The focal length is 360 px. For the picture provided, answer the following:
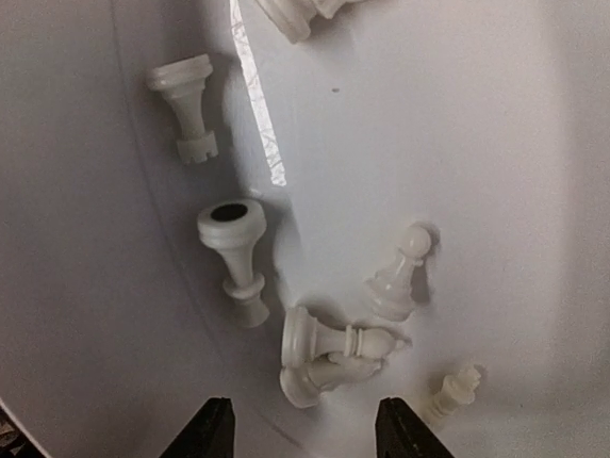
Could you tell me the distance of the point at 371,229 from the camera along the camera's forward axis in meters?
0.10

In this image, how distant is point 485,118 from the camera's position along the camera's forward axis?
0.249 feet

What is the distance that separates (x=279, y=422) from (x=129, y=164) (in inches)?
4.12

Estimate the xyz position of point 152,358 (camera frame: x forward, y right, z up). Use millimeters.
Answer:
(90, -42, -36)

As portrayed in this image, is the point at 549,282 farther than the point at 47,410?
Yes

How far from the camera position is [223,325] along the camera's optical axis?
0.11m

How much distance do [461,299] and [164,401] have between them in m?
0.09

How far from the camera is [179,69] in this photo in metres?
0.08

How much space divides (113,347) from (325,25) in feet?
0.31

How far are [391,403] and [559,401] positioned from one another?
77mm

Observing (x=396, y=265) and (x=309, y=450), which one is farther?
(x=309, y=450)

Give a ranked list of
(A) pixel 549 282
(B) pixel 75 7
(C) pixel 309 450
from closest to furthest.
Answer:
(B) pixel 75 7
(A) pixel 549 282
(C) pixel 309 450

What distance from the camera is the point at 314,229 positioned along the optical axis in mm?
101

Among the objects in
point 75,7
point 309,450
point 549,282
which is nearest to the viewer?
point 75,7

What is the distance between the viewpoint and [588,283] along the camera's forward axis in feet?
0.27

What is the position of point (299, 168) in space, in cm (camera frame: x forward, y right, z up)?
(9.5, -0.1, 1.6)

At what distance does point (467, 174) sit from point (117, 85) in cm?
9.0

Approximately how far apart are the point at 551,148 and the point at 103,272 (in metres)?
0.11

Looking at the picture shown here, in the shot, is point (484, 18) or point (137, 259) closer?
point (484, 18)

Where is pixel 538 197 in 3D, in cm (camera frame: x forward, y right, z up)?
(7.9, 6.0, 0.8)

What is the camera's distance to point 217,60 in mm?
87

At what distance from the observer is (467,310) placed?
98mm

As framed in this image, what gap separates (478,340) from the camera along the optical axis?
0.332 feet
